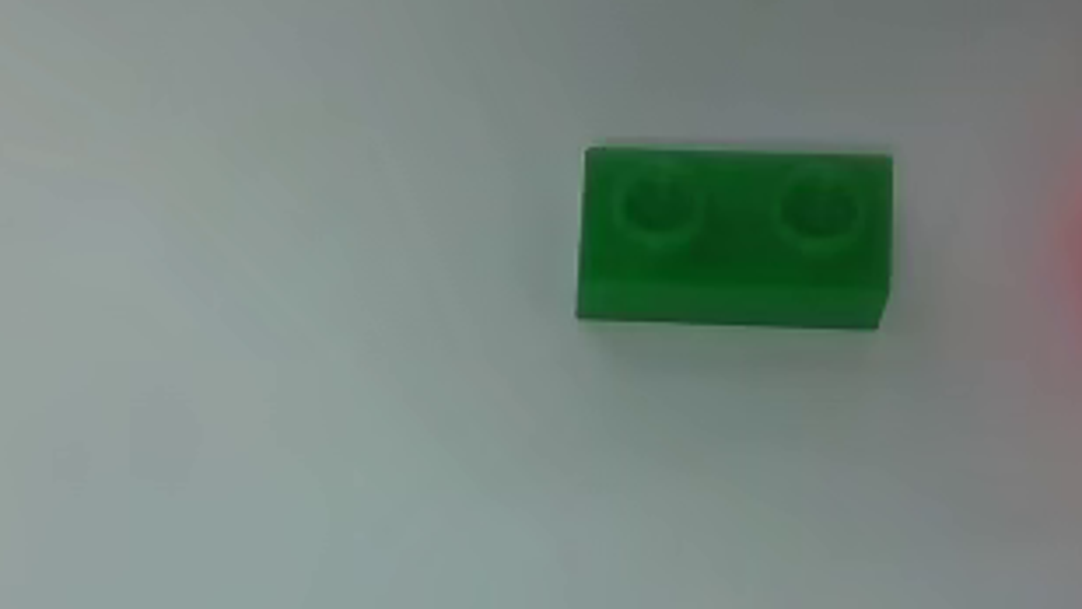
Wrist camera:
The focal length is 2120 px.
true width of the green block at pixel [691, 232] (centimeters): 2
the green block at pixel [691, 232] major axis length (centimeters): 3
